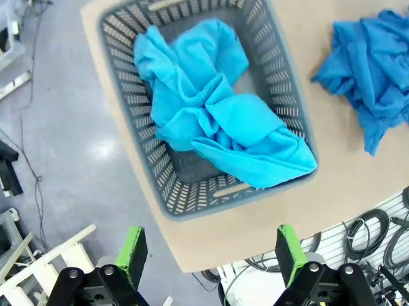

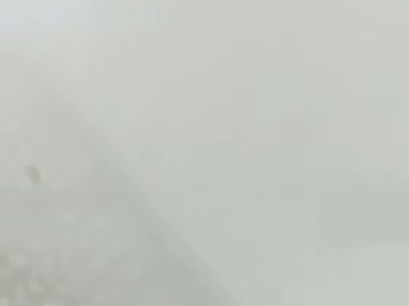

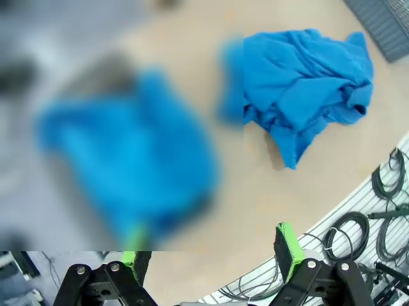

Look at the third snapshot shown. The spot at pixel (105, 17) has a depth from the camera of 0.5 m.
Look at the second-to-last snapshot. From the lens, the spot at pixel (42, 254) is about 0.3 m away.
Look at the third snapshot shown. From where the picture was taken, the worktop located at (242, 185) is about 0.5 m away.
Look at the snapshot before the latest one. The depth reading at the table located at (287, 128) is 0.3 m.
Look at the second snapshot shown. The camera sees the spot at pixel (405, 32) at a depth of 0.3 m.
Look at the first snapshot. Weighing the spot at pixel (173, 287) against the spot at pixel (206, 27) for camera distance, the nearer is the spot at pixel (206, 27).
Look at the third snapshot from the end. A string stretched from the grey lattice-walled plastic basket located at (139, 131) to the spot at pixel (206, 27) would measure 0.2 m.
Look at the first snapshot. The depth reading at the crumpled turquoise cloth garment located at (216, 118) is 0.3 m.
